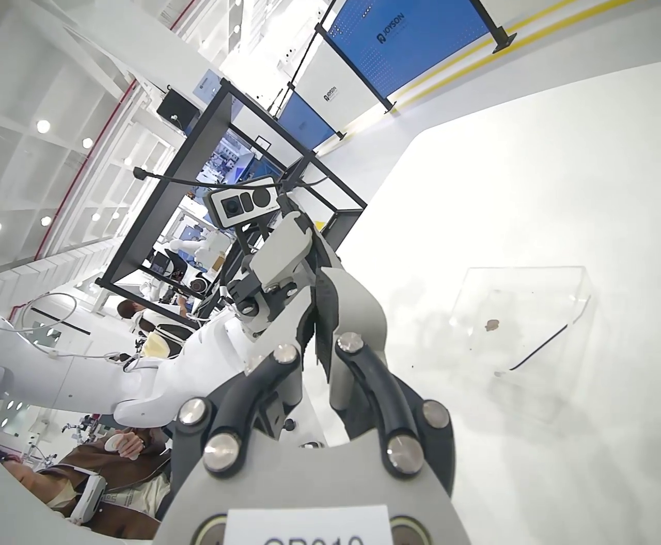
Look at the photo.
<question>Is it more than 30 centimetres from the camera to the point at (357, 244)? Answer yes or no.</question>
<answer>Yes.</answer>
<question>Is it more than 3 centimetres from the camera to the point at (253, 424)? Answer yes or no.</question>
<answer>Yes.</answer>
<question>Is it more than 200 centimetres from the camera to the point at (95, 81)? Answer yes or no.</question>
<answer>Yes.</answer>
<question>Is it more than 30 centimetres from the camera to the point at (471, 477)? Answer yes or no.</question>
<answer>No.</answer>
